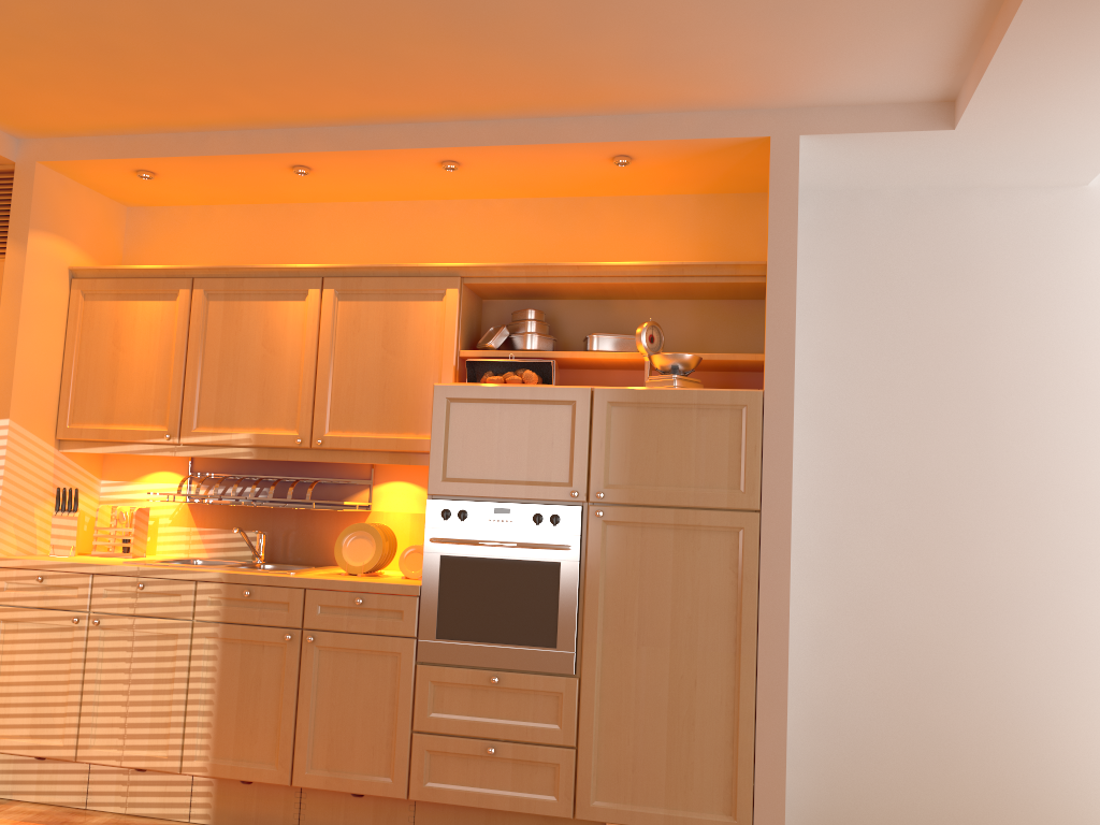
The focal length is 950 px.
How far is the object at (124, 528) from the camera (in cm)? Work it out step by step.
Opposite edges: (94, 532), (148, 531)
True size ~ 23.7 cm
Size in pixels = sqrt((148 - 94)**2 + (532 - 531)**2) = 54 px
Distance = focal length * true size / size in pixels = 950 * 23.7 / 54 = 416.9 cm
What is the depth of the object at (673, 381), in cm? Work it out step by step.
Opposite edges: (645, 381), (701, 381)
True size ~ 20.3 cm
Size in pixels = 701 - 645 = 56 px
Distance = focal length * true size / size in pixels = 950 * 20.3 / 56 = 344.4 cm
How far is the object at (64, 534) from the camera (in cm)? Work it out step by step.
Opposite edges: (66, 512), (63, 556)
True size ~ 19.0 cm
Size in pixels = sqrt((66 - 63)**2 + (556 - 512)**2) = 44 px
Distance = focal length * true size / size in pixels = 950 * 19.0 / 44 = 410.2 cm
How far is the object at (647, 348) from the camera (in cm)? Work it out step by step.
Opposite edges: (651, 319), (646, 381)
True size ~ 23.5 cm
Size in pixels = sqrt((651 - 646)**2 + (381 - 319)**2) = 62 px
Distance = focal length * true size / size in pixels = 950 * 23.5 / 62 = 360.1 cm
